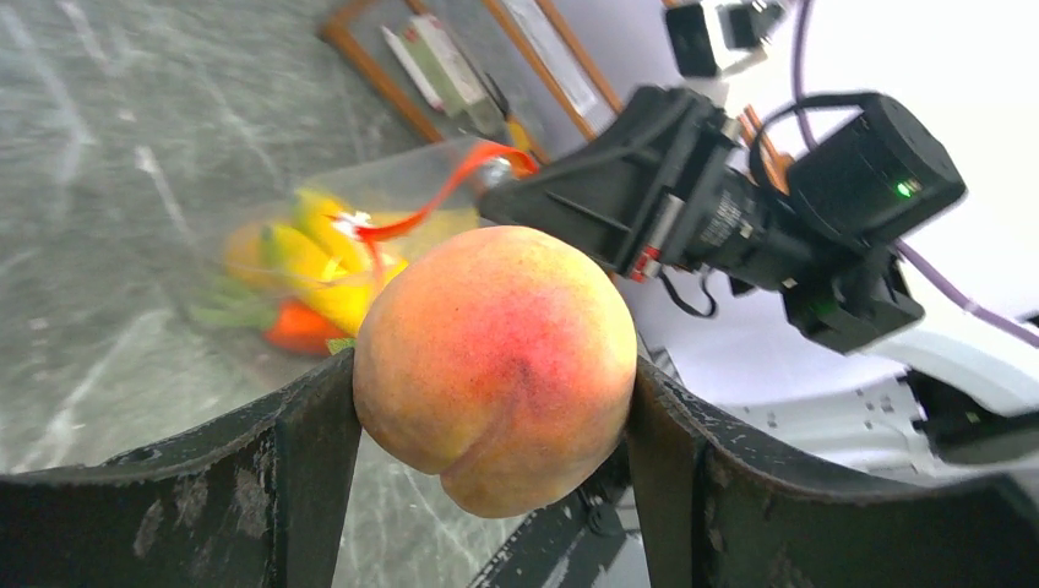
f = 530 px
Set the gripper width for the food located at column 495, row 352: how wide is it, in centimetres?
6.4 centimetres wide.
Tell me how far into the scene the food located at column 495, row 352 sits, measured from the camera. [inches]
I'd say 4.3 inches.
